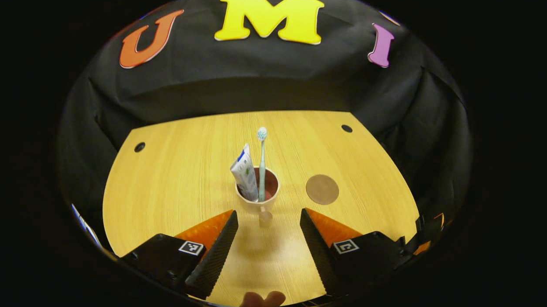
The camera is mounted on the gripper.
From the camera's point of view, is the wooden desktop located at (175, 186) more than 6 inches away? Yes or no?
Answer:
Yes
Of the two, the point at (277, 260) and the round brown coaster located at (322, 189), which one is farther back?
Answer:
The round brown coaster located at (322, 189) is the farther one.
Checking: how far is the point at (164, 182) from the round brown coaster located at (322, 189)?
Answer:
About 17.0 inches, straight-line.
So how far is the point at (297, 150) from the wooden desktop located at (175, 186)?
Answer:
Around 14.5 inches.
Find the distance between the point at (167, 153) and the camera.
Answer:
About 14.3 inches.
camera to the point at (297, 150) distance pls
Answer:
Depth: 16.5 inches.
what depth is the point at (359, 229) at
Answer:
It's about 9.9 inches away.
